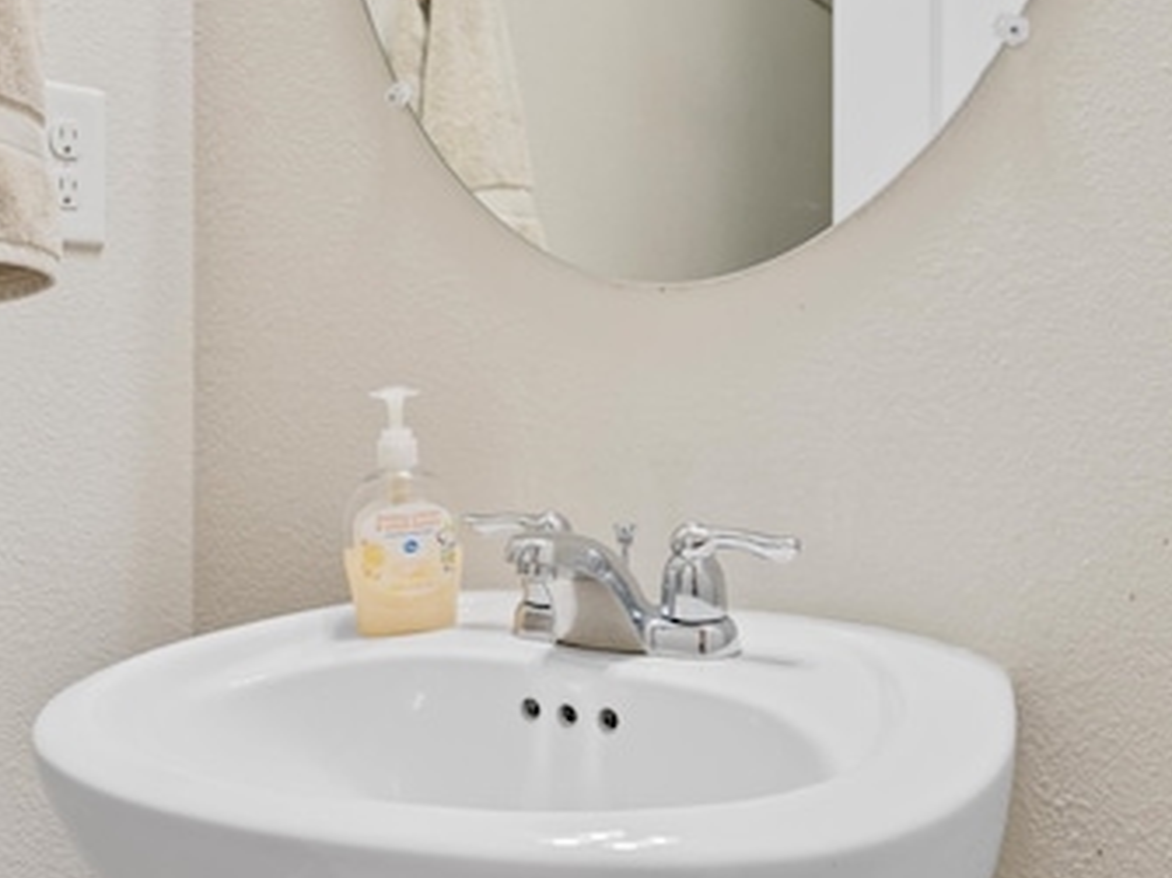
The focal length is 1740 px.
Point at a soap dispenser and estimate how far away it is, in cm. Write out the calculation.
Location: (400, 536)
Edges: (390, 386), (407, 631)
Size in pixels = √((407 − 390)² + (631 − 386)²) = 246 px
Physical size ≈ 16.7 cm
Depth = focal length × physical size ÷ size in pixels = 1740 × 16.7 ÷ 246 = 118.1 cm
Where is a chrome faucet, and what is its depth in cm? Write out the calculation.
Location: (620, 592)
Edges: (467, 519), (795, 554)
Size in pixels = √((795 − 467)² + (554 − 519)²) = 330 px
Physical size ≈ 21.2 cm
Depth = focal length × physical size ÷ size in pixels = 1740 × 21.2 ÷ 330 = 111.8 cm
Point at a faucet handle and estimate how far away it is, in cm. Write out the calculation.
Location: (708, 571)
Edges: (666, 596), (792, 536)
Size in pixels = √((792 − 666)² + (596 − 536)²) = 140 px
Physical size ≈ 9.0 cm
Depth = focal length × physical size ÷ size in pixels = 1740 × 9.0 ÷ 140 = 111.9 cm
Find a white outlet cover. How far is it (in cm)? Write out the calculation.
Location: (85, 162)
Edges: (68, 85), (89, 250)
Size in pixels = √((89 − 68)² + (250 − 85)²) = 166 px
Physical size ≈ 12.3 cm
Depth = focal length × physical size ÷ size in pixels = 1740 × 12.3 ÷ 166 = 128.9 cm
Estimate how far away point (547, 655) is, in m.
1.119
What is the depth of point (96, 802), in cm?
87.1
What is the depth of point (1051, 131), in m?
1.130
